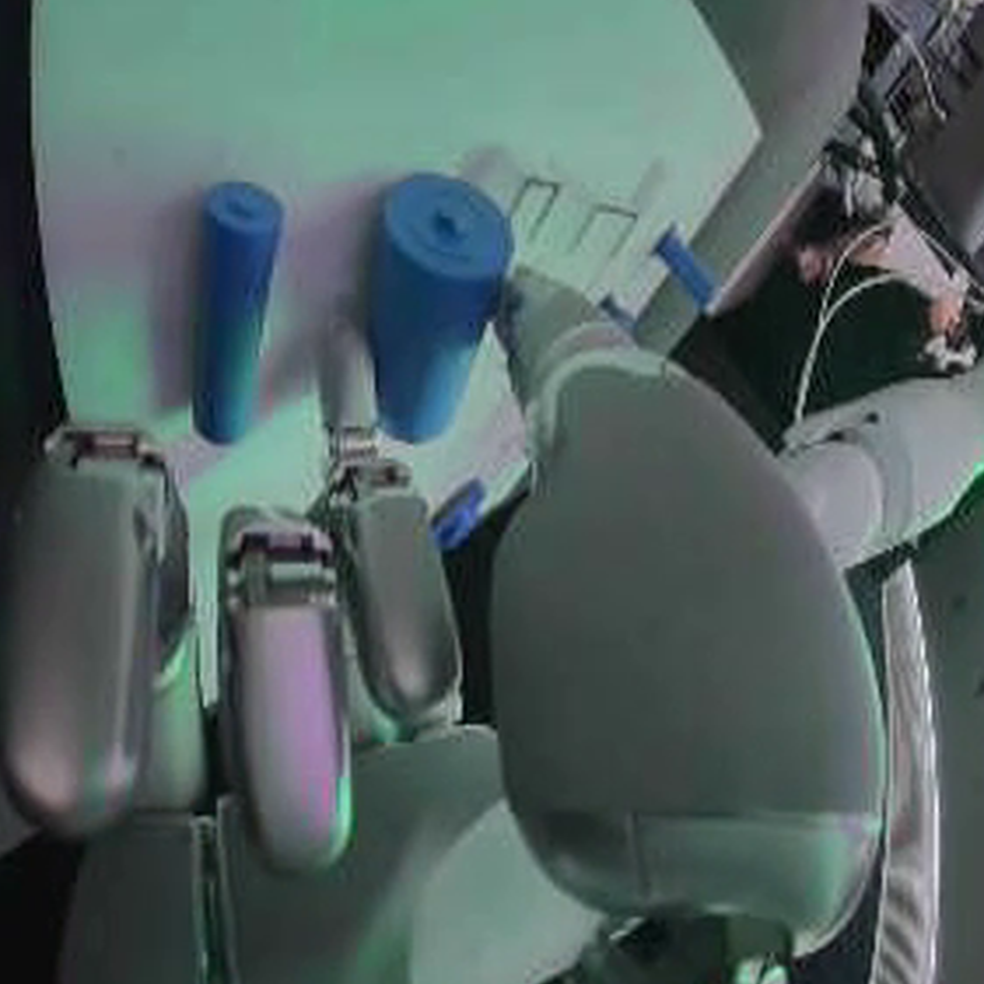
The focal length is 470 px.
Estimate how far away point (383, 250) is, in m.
0.10
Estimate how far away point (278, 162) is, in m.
0.08
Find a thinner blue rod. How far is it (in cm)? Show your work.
Pixel: (236, 306)
Edges: (225, 444), (245, 182)
Apparent size = sqrt((245 - 225)**2 + (444 - 182)**2) = 263 px
Physical size ~ 5.0 cm
Distance from the camera = focal length * physical size / apparent size = 470 * 5.0 / 263 = 8.9 cm
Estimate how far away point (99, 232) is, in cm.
6.5
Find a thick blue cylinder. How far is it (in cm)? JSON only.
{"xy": [439, 306], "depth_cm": 10.5}
